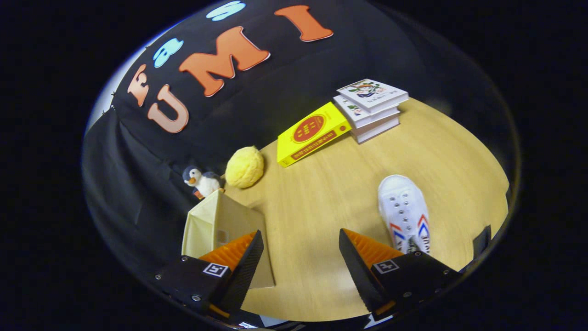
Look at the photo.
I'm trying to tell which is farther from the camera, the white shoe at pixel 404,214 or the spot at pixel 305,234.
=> the spot at pixel 305,234
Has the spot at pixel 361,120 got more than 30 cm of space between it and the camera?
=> yes
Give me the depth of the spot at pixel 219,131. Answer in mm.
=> 700 mm
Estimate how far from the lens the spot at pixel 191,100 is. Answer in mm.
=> 525 mm
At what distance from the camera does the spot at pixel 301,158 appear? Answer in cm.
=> 49.8 cm
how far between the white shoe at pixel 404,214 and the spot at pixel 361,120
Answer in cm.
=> 29.6 cm
